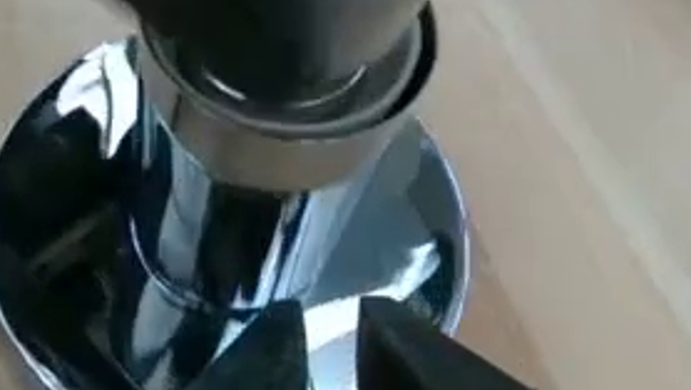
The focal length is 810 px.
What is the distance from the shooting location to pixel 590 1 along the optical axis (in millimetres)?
237

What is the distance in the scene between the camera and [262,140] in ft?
0.33

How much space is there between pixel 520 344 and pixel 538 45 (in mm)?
87

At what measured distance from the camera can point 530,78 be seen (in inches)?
8.51

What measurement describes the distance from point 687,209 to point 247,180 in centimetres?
13.5

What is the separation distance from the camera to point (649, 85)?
0.23 m

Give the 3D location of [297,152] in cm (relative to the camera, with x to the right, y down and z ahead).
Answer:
(-0.6, -0.5, 10.3)

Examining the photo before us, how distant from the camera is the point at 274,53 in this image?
89 mm

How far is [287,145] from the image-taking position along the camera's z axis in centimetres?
10.2

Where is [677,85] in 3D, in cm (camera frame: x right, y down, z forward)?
(8.7, -2.9, 22.8)

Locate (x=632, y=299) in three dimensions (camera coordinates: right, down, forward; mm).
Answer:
(62, 23, 187)

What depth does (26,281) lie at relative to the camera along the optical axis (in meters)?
0.14

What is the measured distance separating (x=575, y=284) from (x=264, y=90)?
11.2 cm

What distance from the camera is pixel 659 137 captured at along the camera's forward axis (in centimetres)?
21.6

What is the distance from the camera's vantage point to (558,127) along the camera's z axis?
209 mm
